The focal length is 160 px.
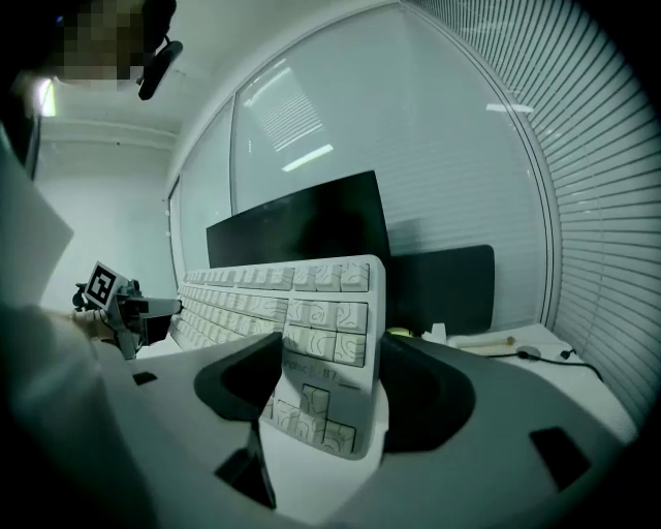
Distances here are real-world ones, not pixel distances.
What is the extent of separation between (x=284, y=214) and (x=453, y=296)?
0.494m

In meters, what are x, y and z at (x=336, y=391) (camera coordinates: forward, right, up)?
(0.075, 0.002, -0.075)

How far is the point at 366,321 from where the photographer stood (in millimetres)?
82

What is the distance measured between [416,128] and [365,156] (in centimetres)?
19.4

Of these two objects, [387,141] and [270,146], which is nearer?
[387,141]

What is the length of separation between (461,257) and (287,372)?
0.423 meters

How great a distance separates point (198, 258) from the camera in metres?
1.240

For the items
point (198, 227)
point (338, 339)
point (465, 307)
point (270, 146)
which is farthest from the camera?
point (198, 227)

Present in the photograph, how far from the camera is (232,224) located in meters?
0.470

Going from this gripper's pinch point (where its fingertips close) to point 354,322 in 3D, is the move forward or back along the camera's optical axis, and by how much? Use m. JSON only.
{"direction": "back", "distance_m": 0.023}

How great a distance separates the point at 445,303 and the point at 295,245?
0.418 metres

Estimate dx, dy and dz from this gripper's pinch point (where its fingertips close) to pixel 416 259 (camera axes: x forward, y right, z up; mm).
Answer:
(259, 220, 55)

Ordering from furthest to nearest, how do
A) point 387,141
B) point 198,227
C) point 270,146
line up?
point 198,227 → point 270,146 → point 387,141

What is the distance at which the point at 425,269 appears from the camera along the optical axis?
0.359 m

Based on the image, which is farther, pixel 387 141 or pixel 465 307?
pixel 387 141

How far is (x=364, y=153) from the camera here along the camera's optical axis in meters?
0.461

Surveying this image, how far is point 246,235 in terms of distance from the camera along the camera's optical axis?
0.453m

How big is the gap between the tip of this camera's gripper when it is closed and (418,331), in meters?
0.392

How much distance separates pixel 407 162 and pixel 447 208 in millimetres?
182

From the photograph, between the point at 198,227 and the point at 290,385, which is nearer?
the point at 290,385

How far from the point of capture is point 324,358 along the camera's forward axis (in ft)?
0.269

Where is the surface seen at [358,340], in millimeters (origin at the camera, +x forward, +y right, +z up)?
(79, 15, -44)

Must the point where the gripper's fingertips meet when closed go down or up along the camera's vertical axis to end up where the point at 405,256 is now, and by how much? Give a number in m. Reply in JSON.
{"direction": "up", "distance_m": 0.063}

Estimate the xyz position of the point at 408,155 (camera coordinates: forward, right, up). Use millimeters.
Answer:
(399, 234, 322)

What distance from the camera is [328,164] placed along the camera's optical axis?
0.523 m

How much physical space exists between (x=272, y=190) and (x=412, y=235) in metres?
0.617

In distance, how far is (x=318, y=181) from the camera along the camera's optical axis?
1.805ft
